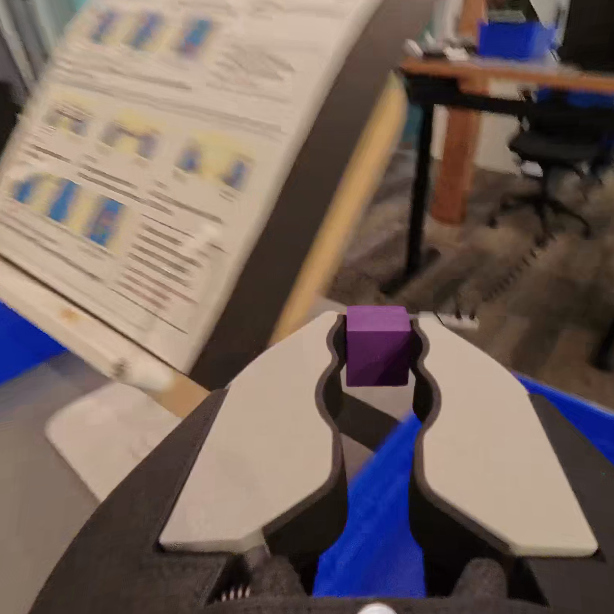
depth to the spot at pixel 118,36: 37 cm
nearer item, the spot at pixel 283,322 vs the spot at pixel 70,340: the spot at pixel 283,322
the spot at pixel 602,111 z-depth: 114 cm
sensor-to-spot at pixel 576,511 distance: 6 cm
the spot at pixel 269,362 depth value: 11 cm
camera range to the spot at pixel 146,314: 27 cm
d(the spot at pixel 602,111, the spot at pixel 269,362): 149 cm
